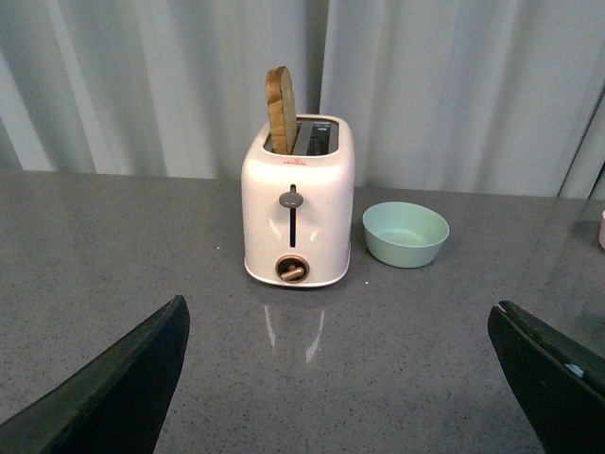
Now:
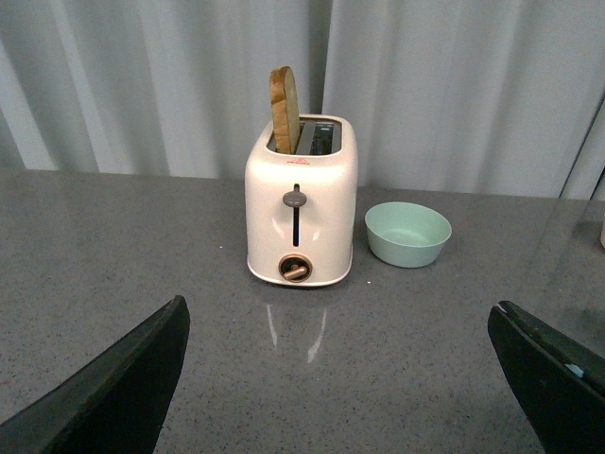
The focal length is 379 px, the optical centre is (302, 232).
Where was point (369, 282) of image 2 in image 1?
[366, 282]
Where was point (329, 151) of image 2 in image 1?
[326, 152]
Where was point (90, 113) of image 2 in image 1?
[87, 114]
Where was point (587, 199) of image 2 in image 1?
[585, 198]
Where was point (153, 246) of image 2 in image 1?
[150, 247]
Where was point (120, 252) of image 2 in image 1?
[117, 253]
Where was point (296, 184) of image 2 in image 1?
[292, 185]
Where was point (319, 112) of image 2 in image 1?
[317, 112]
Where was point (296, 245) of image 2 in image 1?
[293, 246]
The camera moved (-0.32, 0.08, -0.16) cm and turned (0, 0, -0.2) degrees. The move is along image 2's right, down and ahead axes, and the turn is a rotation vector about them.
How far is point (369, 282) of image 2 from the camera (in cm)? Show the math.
In image 1: (366, 282)
Lens distortion: small
Without the rotation = (366, 282) rotated by (0, 0, 0.2) degrees = (366, 282)
Parallax in x = 366 - 369 = -3 px, too small to triangulate
Estimated depth ~ 49.0 cm
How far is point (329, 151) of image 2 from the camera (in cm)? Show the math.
In image 1: (326, 152)
Lens distortion: small
Without the rotation = (326, 152) rotated by (0, 0, 0.2) degrees = (326, 152)
Parallax in x = 326 - 329 = -3 px, too small to triangulate
Estimated depth ~ 46.9 cm
